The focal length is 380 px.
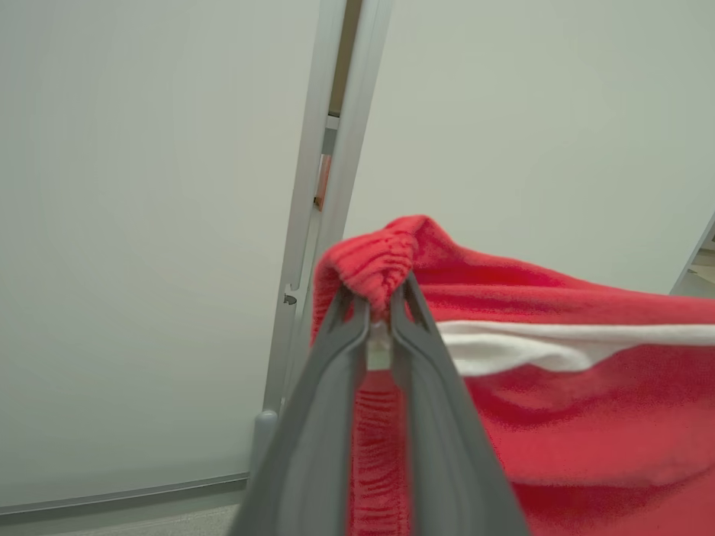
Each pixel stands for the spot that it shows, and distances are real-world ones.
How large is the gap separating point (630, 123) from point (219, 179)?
28.64 inches

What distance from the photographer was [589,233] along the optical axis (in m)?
0.754

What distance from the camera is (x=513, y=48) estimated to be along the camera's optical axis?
53.4 centimetres

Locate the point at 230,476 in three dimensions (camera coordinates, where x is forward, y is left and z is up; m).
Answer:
(0.739, 0.246, -0.406)

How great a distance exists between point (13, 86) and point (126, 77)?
112 mm

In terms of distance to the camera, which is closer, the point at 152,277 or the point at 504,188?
the point at 152,277

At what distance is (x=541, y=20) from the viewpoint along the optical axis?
0.528 meters

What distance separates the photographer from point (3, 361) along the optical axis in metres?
0.508

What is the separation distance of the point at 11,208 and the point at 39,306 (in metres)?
0.135

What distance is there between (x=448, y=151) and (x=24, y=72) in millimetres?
530

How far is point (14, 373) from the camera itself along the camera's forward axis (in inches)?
20.46

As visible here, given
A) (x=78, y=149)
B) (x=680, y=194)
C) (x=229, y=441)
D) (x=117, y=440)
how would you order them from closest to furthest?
(x=78, y=149) → (x=117, y=440) → (x=229, y=441) → (x=680, y=194)

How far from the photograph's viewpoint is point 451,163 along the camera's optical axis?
0.584 meters

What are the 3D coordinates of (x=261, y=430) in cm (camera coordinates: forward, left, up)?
(69.9, 17.6, -29.9)

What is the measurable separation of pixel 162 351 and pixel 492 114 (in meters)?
0.627

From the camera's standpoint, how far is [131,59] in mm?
408

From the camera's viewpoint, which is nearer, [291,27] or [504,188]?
[291,27]

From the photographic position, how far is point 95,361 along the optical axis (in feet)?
1.805

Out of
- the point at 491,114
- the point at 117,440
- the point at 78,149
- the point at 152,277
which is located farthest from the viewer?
the point at 117,440

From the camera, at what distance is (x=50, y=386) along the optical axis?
0.545m

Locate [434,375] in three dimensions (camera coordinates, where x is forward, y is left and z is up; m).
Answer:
(0.071, -0.015, -0.020)

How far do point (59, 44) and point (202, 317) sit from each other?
375 mm

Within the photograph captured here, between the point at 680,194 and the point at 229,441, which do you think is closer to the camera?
the point at 229,441
